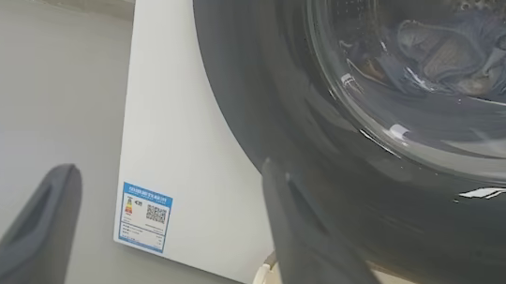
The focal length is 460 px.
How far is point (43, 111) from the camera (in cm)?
91.1
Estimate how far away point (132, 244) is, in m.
0.643
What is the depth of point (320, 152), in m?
0.452
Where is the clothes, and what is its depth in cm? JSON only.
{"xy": [453, 54], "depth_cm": 50.5}
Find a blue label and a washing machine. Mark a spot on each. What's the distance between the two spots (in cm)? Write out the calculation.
Blue label: at (145, 217), depth ≈ 60.7 cm
Washing machine: at (185, 73), depth ≈ 47.8 cm
Offset in the image plane ≈ 18.6 cm
Depth offset = 60.7 - 47.8 = 12.9 cm
Distance = sqrt(offset in the image plane^2 + depth offset^2) = sqrt(18.6^2 + 12.9^2) = 22.6 cm
